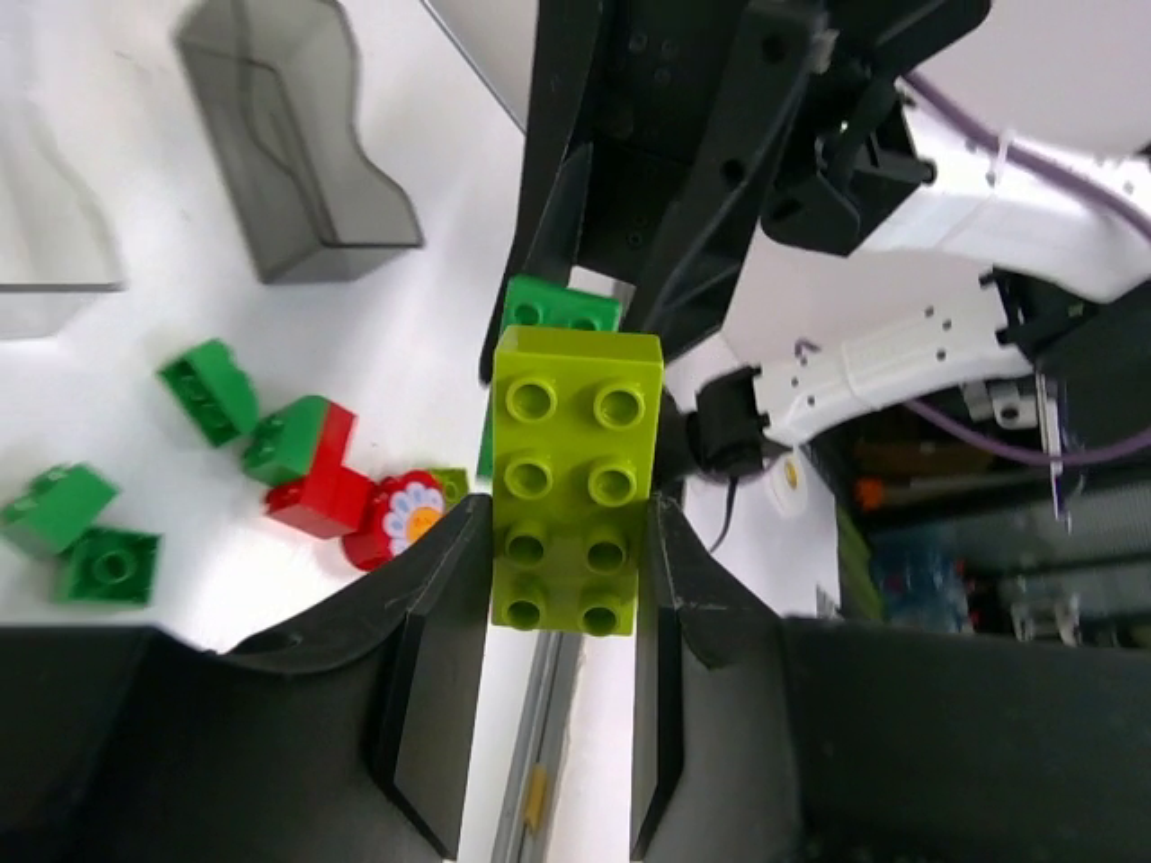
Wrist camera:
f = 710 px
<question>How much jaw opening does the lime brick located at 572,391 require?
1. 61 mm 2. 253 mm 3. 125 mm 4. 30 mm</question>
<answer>4</answer>
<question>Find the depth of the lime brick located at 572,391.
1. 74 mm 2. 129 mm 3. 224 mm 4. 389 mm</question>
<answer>2</answer>
